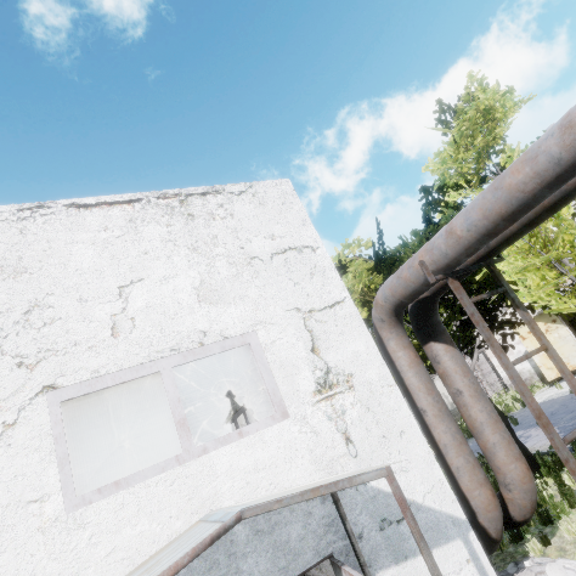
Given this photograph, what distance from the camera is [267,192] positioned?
7247 mm

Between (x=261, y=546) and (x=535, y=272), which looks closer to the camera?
(x=261, y=546)

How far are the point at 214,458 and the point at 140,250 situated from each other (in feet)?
10.2

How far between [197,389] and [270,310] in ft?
38.4

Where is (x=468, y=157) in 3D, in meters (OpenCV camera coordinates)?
(4.48, -3.25, 9.45)

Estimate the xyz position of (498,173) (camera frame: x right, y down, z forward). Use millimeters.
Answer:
(5529, -3024, 10006)

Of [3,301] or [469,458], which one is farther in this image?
[469,458]

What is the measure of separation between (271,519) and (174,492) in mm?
1187

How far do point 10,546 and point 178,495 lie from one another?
5.18ft

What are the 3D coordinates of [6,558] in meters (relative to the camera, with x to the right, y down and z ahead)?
(-2.68, 2.57, 3.87)

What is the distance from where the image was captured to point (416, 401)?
6862mm

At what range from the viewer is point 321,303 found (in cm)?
645

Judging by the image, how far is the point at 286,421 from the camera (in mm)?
5346

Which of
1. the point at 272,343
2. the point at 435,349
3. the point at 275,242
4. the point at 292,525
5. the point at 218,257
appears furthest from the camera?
the point at 435,349

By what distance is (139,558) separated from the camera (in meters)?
4.18

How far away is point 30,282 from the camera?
511cm

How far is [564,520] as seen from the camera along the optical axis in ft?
27.2

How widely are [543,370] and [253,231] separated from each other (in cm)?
2552

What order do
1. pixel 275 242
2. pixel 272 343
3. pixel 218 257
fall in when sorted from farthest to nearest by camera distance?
1. pixel 275 242
2. pixel 218 257
3. pixel 272 343

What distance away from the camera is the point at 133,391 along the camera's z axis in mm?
12875

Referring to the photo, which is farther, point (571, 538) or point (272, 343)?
point (571, 538)

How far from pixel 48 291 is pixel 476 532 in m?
7.32

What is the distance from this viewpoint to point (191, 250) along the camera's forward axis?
241 inches
